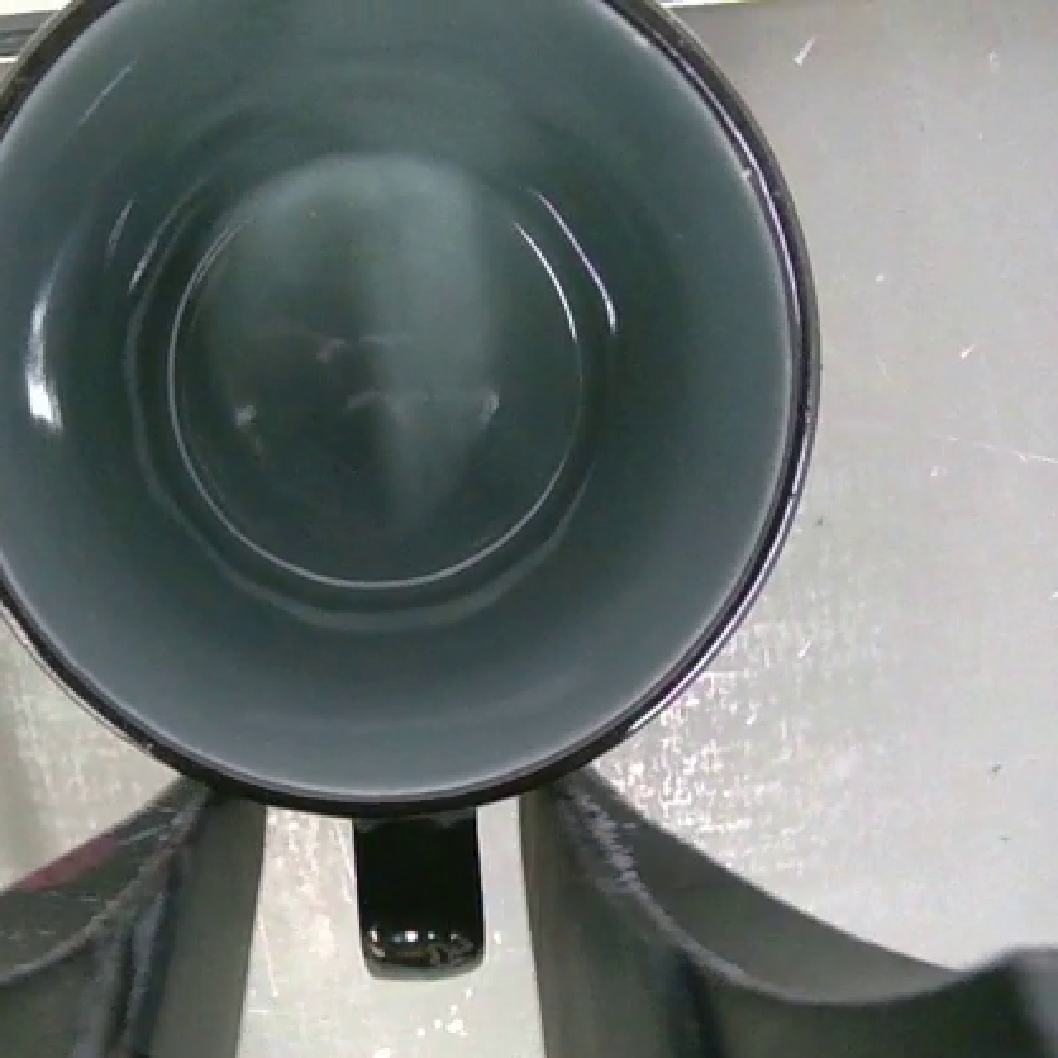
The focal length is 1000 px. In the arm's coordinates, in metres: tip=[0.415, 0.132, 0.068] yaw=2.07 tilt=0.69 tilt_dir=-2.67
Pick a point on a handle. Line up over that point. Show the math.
Handle: at (416, 866)
Spot straight below the gripper: (395, 750)
Error right in the picture ≈ 0.002 m
Error up in the picture ≈ -0.006 m
Picture right, in the arm's axes = (cos(yaw), sin(yaw)) = (cos(2.07), sin(2.07)) = (-0.479, 0.878)
Picture up, in the arm's axes = (-sin(yaw), cos(yaw)) = (-0.878, -0.479)
Move = error right · picture right + error up · picture up = 0.002 · (-0.479, 0.878) + (-0.006) · (-0.878, -0.479) = (0.004, 0.005) m
Goal = tip + move = (0.415, 0.132) + (0.004, 0.005) = (0.419, 0.137) m
Distance to move = √(0.004² + 0.005²) = 0.006 m
Lined up before moving (within 0.02 m)? 0.006 < 0.02, so yes
